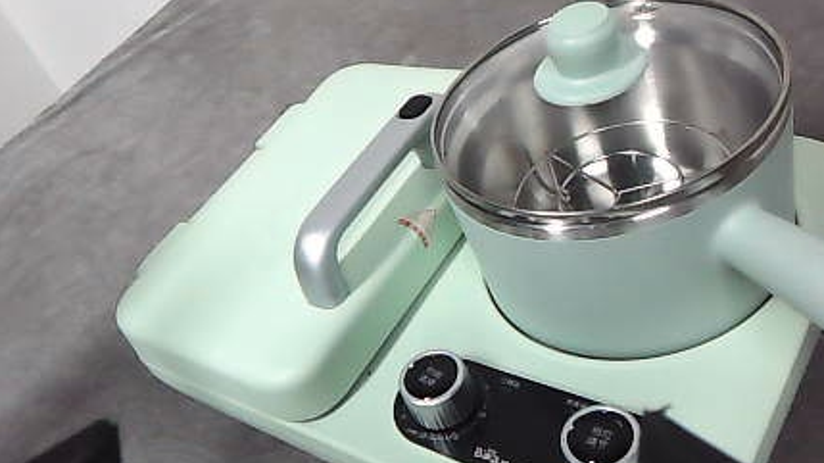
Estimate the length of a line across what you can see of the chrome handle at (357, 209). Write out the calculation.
Physical size: about 13.3 cm
Opposite edges: (303, 291), (434, 94)
Size in the image = sqrt((434 - 303)^2 + (291 - 94)^2) = 237 px
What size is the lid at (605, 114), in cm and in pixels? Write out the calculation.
Physical size: about 15.6 cm
Opposite edges: (441, 164), (788, 59)
Size in the image = sqrt((788 - 441)^2 + (164 - 59)^2) = 363 px
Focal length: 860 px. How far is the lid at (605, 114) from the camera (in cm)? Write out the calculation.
Depth = focal length * physical size / size in the image = 860 * 15.6 / 363 = 37.0 cm
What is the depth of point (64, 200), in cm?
81.2
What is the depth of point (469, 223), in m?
0.39
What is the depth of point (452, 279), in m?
0.47
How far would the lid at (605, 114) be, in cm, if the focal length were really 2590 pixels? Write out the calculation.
Depth = focal length * physical size / size in the image = 2590 * 15.6 / 363 = 111.3 cm
